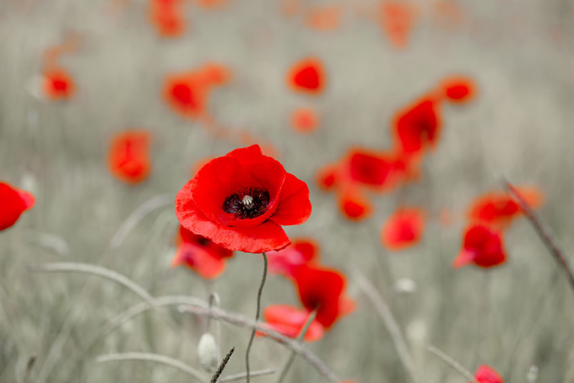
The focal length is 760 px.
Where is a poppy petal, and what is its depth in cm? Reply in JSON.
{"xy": [292, 203], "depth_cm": 39.0}
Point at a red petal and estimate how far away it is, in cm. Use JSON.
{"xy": [229, 234], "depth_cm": 36.8}
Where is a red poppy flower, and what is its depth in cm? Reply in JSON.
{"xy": [243, 202], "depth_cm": 41.6}
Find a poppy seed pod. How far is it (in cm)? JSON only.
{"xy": [208, 352], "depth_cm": 40.3}
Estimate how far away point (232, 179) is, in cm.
41.3
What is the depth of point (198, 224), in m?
0.375
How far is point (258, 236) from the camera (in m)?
0.365
